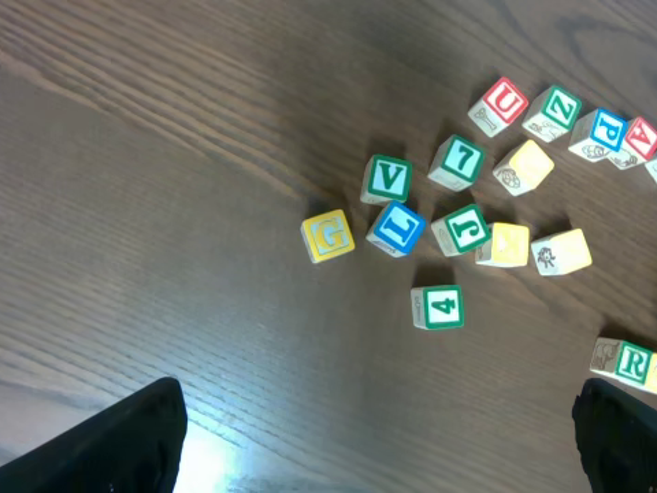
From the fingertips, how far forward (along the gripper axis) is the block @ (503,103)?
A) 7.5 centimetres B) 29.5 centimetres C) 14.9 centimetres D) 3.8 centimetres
B
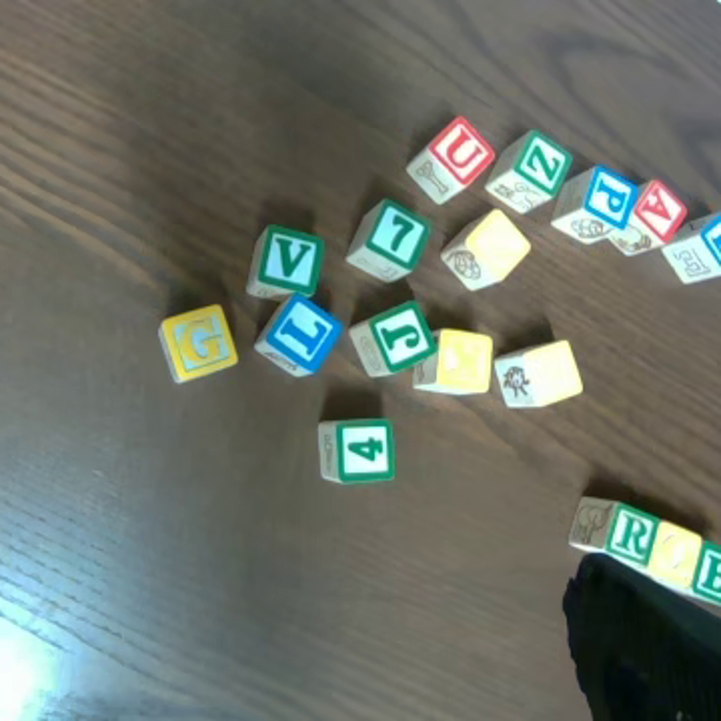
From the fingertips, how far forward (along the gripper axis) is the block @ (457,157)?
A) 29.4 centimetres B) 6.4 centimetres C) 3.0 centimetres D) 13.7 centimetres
A
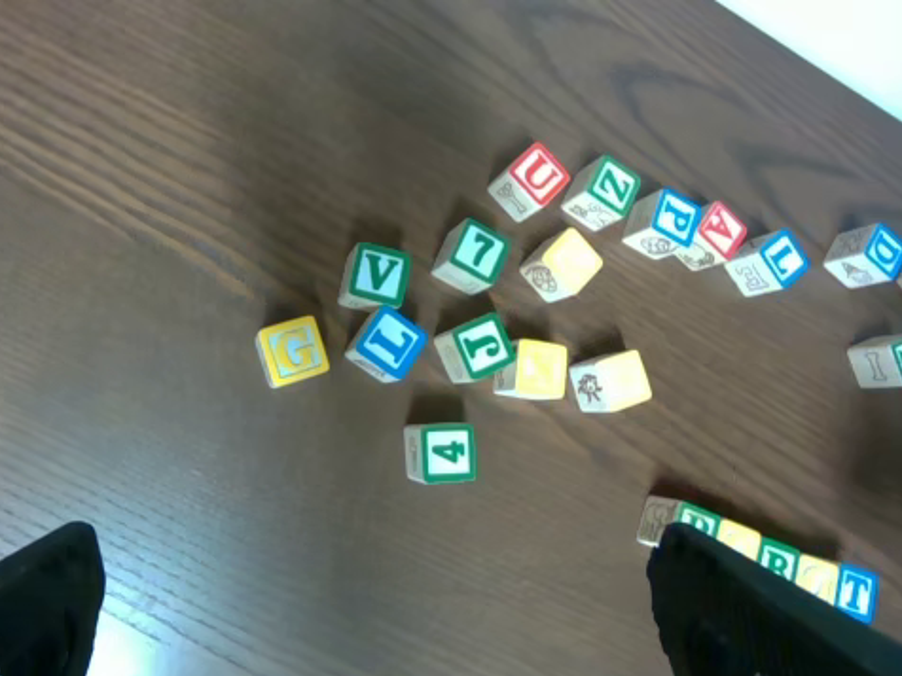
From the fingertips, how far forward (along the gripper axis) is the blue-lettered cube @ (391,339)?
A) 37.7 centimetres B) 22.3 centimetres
B
